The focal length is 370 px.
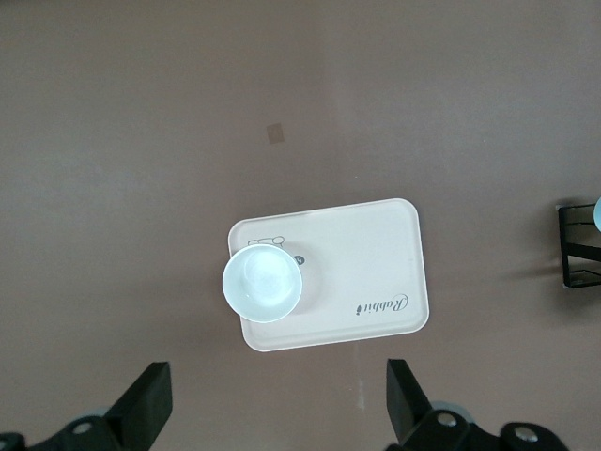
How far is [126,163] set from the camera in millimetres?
585

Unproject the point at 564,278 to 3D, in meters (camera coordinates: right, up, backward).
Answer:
(0.420, -0.079, -0.579)

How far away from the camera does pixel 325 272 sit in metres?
0.59

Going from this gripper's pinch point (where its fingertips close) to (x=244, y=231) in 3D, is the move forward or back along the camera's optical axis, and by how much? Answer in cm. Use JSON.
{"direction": "forward", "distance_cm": 42.3}

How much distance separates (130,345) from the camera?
0.61 meters

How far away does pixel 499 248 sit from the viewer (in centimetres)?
58.2

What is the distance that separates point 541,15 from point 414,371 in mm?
591

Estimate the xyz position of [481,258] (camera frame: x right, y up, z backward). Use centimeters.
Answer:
(28.6, -4.7, -58.4)

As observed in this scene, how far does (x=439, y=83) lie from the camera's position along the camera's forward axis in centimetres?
56.3

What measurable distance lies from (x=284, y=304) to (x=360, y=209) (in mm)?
190

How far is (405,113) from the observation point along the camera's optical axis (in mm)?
568

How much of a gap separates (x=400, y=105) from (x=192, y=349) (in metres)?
0.52

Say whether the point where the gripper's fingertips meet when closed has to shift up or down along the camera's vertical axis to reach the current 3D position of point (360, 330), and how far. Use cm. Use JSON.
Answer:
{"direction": "down", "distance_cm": 10.2}

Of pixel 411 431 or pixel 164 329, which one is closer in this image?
pixel 411 431

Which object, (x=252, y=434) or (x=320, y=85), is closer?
(x=320, y=85)

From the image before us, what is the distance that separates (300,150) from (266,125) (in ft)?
0.22

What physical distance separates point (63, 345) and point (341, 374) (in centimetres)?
47.2

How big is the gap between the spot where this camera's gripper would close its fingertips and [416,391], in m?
0.07

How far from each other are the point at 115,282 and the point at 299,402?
0.36 m

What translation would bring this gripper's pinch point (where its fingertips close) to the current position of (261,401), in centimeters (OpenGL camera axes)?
(-6.0, -22.7, -44.5)

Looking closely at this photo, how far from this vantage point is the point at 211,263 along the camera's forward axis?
59.4 centimetres

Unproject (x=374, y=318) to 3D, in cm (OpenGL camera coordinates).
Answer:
(11.5, -14.5, -59.2)

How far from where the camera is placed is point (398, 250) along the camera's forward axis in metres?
0.58

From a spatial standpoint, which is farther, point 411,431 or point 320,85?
point 320,85

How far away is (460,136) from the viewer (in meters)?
0.57
